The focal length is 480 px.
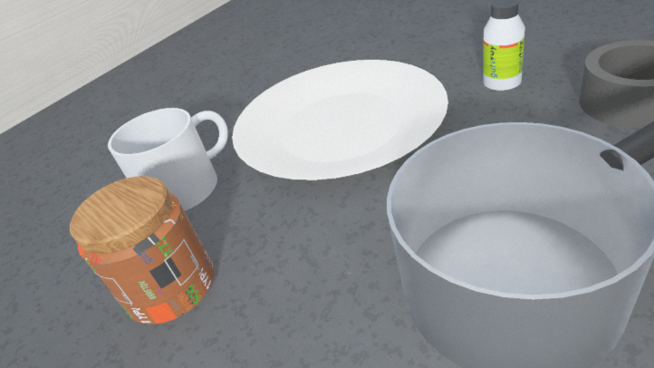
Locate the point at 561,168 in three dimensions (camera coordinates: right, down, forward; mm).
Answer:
(186, -13, 374)

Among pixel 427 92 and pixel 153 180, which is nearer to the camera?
pixel 153 180

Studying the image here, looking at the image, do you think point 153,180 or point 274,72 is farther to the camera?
point 274,72

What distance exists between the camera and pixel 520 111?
1.790 feet

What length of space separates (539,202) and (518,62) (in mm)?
234

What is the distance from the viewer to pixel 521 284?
1.197ft

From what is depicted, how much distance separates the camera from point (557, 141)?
363mm

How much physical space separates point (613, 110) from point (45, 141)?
29.94 inches

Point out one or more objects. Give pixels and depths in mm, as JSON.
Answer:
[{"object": "mug", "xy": [172, 158], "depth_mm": 495}, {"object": "bottle", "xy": [504, 45], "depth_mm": 552}, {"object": "plate", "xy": [340, 120], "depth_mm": 604}, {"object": "jar", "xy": [143, 248], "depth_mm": 362}]

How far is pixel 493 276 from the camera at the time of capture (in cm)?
37.5

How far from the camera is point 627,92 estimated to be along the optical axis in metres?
0.465

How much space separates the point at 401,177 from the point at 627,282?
16.0cm

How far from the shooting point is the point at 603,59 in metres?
0.520

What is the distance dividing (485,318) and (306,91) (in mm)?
458

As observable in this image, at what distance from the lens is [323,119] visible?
2.013 ft

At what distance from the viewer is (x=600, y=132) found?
489mm

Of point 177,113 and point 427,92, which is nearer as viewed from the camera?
point 177,113

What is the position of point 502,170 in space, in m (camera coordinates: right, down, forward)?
(0.149, -0.011, 0.401)
